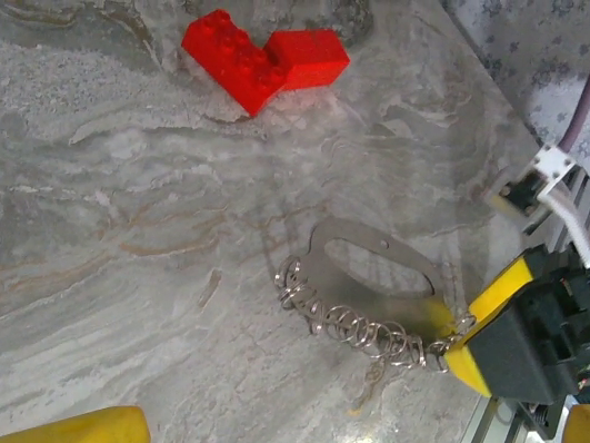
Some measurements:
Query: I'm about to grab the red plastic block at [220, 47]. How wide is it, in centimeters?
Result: About 3.5 cm.
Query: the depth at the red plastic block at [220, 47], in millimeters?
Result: About 276 mm.
